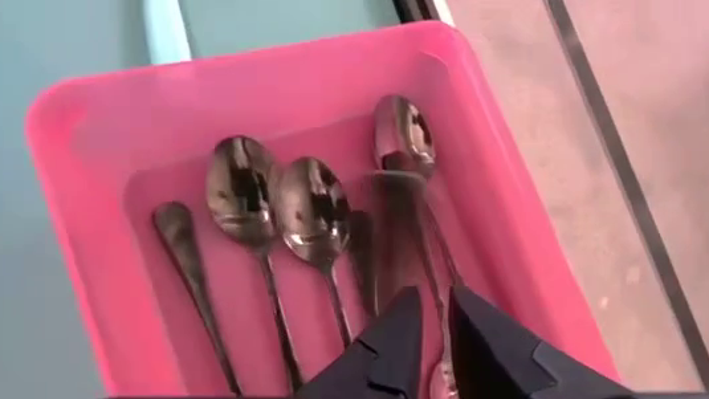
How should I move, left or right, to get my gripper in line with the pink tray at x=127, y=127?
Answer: Left.
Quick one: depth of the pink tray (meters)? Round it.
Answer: Roughly 0.18 m.
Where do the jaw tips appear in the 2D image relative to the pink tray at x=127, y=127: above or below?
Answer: Below.
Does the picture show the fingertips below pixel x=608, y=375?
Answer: No.
